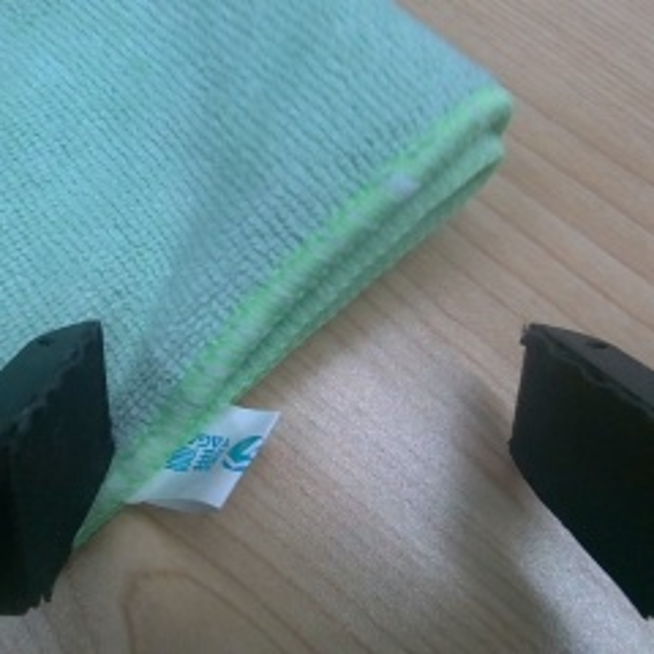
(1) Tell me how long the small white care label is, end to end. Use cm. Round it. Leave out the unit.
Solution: 2
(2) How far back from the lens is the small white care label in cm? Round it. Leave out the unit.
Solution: 9
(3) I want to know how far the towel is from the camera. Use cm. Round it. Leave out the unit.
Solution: 10
